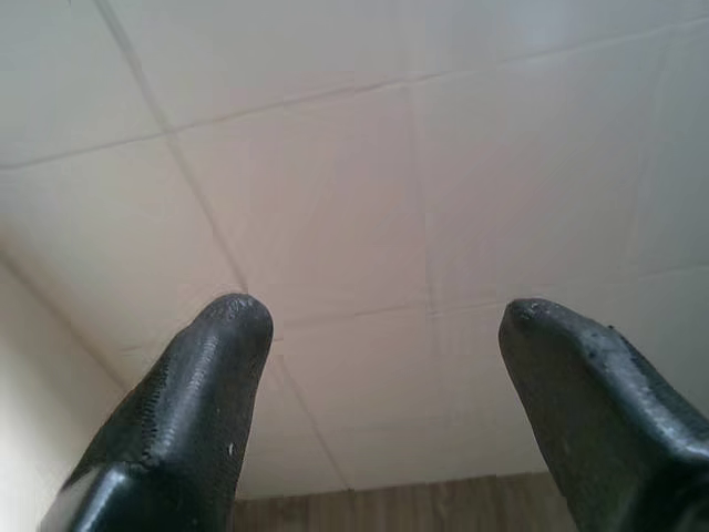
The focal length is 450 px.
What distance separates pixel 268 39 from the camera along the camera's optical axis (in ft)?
1.00

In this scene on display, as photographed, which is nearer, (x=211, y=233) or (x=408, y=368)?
(x=211, y=233)

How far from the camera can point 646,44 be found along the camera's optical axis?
310 millimetres

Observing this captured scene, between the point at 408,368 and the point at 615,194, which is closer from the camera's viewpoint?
the point at 615,194

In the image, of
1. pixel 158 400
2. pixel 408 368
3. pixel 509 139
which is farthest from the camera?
pixel 408 368

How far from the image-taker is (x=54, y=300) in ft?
1.54

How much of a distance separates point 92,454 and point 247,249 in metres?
0.38

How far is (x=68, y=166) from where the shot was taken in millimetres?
367

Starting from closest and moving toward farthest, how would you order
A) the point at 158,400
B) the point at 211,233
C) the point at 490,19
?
1. the point at 158,400
2. the point at 490,19
3. the point at 211,233

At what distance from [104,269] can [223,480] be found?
43.9 cm

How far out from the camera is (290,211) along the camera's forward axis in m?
0.40

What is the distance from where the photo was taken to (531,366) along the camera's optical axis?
3.51 inches

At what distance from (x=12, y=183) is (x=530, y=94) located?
42.4cm

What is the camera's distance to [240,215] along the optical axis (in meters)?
0.40

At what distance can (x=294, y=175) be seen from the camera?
0.37m

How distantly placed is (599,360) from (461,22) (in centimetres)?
29.1

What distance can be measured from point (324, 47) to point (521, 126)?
160 mm

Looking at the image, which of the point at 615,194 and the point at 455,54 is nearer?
the point at 455,54

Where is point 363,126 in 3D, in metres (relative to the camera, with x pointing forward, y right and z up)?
(0.345, 0.003, 0.106)

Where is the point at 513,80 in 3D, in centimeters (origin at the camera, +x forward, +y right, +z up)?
(32.3, 11.0, 13.3)

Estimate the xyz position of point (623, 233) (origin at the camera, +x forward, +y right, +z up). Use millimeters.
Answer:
(414, 242, 29)

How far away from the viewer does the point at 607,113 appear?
34.0 cm

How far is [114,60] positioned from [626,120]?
379 mm
